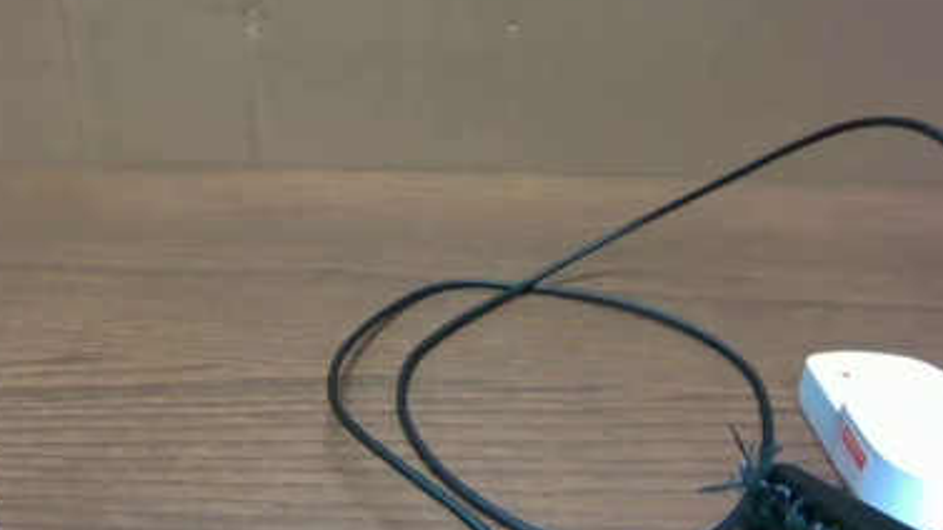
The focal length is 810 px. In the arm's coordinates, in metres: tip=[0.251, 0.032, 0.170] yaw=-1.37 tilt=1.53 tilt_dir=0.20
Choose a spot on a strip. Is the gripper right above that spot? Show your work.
Strip: pixel (926, 433)
Spot straight below the gripper: below the image
Error right in the image ≈ 0.195 m
Error up in the image ≈ 0.147 m
Image right, in the arm's axes = (cos(yaw), sin(yaw)) = (cos(-1.37), sin(-1.37)) = (0.199, -0.980)
Image up, in the arm's axes = (-sin(yaw), cos(yaw)) = (0.980, 0.199)
Move = error right × image right + error up × image up = 0.195 × (0.199, -0.980) + 0.147 × (0.980, 0.199) = (0.183, -0.162) m
Target = tip + move = (0.251, 0.032) + (0.183, -0.162) = (0.434, -0.130) m
Length of the move = √(0.183² + (-0.162)²) = 0.244 m
Lined up (within 0.02 m)? 0.244 ≥ 0.02, so no
